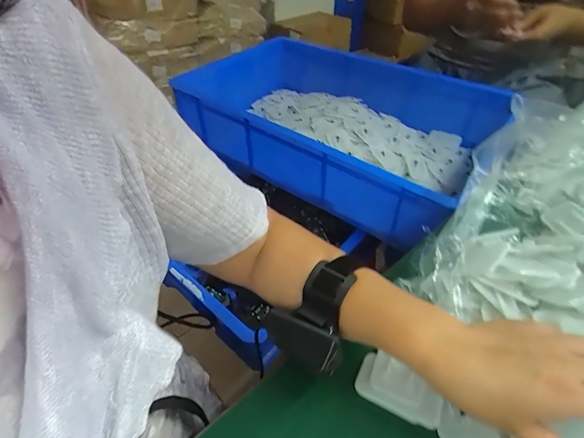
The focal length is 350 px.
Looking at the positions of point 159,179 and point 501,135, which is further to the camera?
point 501,135

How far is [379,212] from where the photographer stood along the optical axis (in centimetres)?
56.6

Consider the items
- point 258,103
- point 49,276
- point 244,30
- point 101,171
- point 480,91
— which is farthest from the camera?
point 244,30

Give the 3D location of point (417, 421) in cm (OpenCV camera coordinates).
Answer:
(9.8, 15.9, 27.3)

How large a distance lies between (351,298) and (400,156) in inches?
18.95

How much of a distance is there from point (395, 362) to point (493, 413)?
0.090 meters

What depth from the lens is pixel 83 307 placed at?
16.1cm

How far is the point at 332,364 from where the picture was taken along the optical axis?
0.269 m

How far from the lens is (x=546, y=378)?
0.723 feet

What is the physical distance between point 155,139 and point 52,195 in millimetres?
82

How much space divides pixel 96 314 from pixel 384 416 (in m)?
0.235

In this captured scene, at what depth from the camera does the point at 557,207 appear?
41.1 centimetres

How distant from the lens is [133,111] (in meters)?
0.203

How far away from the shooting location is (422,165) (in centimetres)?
68.0

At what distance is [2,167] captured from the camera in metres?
0.136

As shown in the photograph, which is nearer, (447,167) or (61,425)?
(61,425)

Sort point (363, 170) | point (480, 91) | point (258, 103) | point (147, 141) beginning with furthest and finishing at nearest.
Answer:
1. point (258, 103)
2. point (480, 91)
3. point (363, 170)
4. point (147, 141)

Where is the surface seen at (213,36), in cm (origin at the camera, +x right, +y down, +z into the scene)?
(-37.9, -88.9, 168.8)

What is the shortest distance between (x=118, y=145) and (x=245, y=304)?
0.511 metres

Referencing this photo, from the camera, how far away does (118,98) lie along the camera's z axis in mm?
194

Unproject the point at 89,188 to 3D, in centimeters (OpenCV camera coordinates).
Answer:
(-10.5, -1.6, 18.0)

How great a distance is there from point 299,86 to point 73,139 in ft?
2.711

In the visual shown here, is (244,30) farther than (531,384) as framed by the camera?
Yes
